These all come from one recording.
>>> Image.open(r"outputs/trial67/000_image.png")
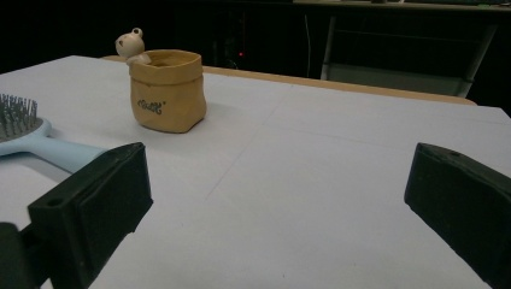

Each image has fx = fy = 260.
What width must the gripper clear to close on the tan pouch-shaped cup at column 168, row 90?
~3.1in

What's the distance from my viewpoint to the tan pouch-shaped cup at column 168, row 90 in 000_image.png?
~10.6in

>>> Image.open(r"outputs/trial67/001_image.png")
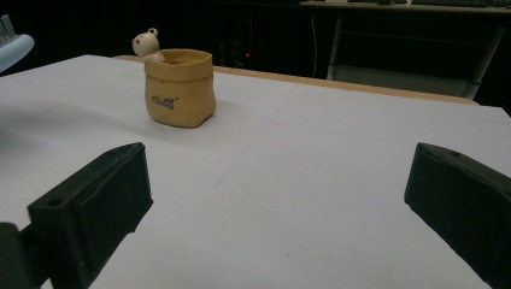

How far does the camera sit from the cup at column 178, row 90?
~11.3in

